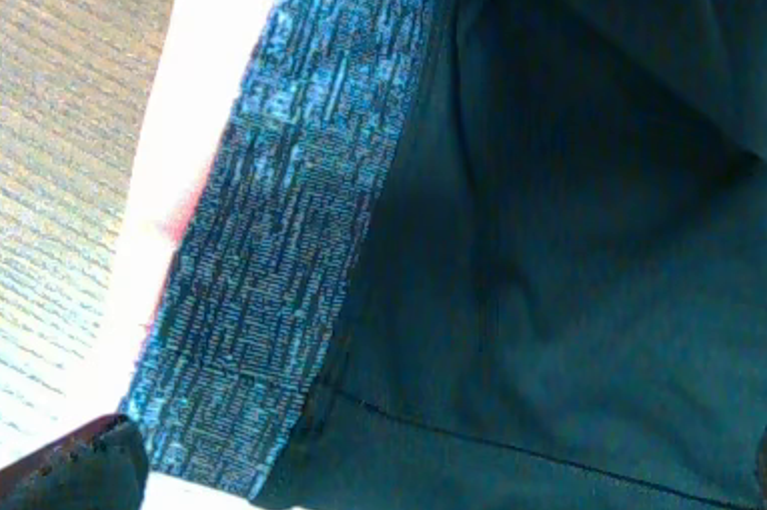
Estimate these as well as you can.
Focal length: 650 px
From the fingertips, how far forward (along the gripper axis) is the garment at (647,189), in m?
Estimated 0.106 meters.
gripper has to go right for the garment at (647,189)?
Yep.
